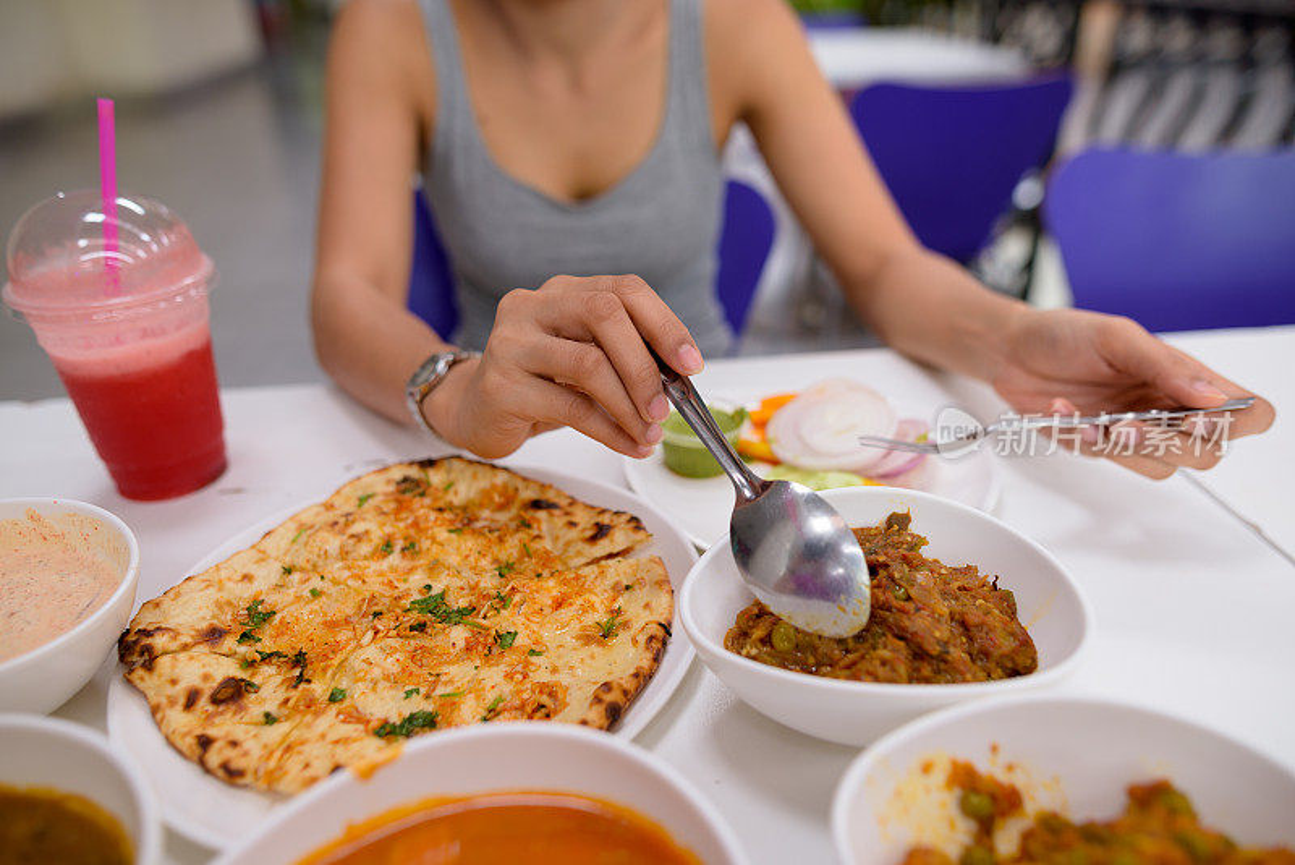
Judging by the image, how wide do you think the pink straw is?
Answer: 0.8 cm
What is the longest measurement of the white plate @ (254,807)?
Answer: 21.8 cm
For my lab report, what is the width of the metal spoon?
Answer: 4.5 cm
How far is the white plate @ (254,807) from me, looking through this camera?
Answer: 39.4 cm
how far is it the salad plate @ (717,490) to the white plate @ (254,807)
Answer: 28.9 cm
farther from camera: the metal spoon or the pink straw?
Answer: the pink straw
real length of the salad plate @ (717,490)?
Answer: 19.5 cm
